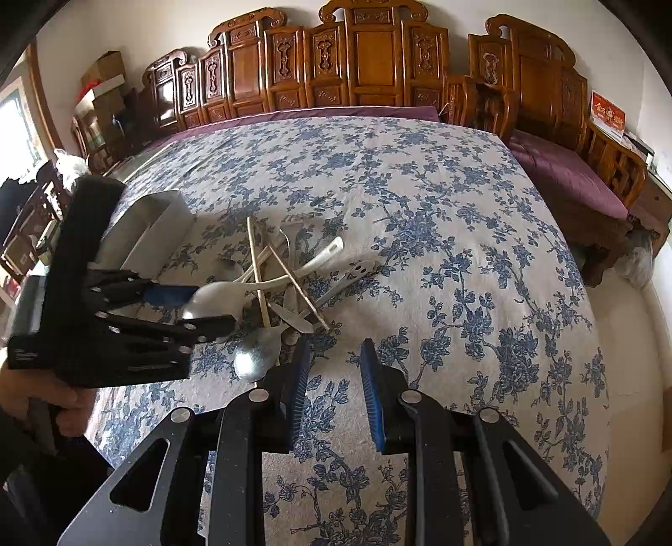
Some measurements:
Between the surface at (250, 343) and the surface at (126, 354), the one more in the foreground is the surface at (126, 354).
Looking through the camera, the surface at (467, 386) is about 17.0cm away.
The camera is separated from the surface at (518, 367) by 17.0cm.
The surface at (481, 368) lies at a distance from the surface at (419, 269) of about 11.2cm.
